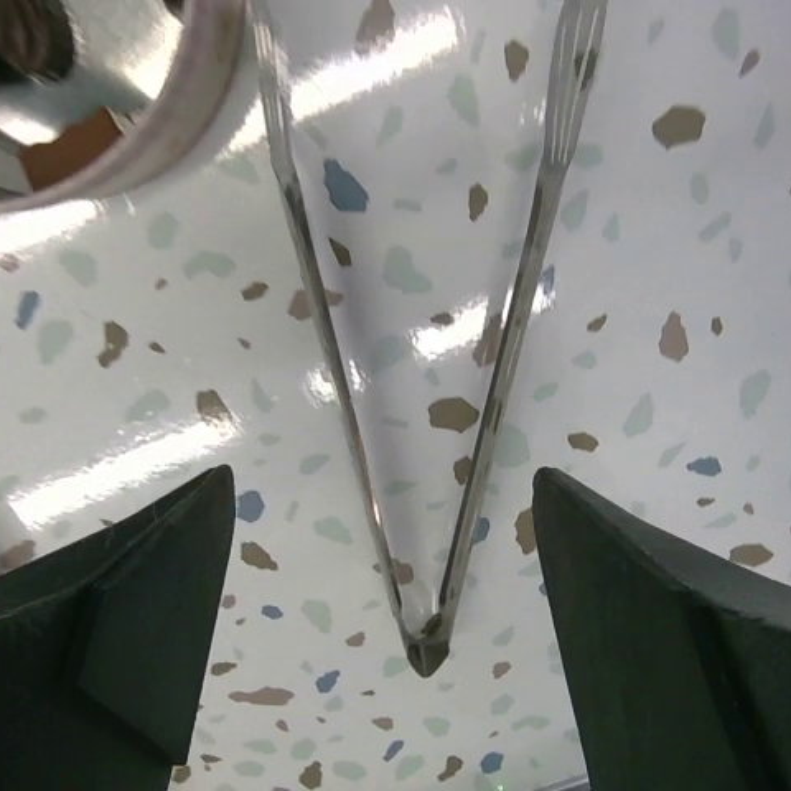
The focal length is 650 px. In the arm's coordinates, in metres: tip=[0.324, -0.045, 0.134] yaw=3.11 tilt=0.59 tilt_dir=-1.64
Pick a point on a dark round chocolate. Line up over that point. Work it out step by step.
Dark round chocolate: pixel (33, 42)
Spot straight below the gripper: (379, 366)
Error right in the image ≈ -0.105 m
Error up in the image ≈ 0.111 m
Image right, in the arm's axes = (cos(yaw), sin(yaw)) = (cos(3.11), sin(3.11)) = (-1.000, 0.032)
Image up, in the arm's axes = (-sin(yaw), cos(yaw)) = (-0.032, -1.000)
Move = error right · image right + error up · image up = -0.105 · (-1.000, 0.032) + 0.111 · (-0.032, -1.000) = (0.101, -0.114) m
Goal = tip + move = (0.324, -0.045) + (0.101, -0.114) = (0.425, -0.159) m
Distance to move = √(0.101² + (-0.114)²) = 0.152 m
Lined up already (within 0.02 m)? 0.152 ≥ 0.02, so no
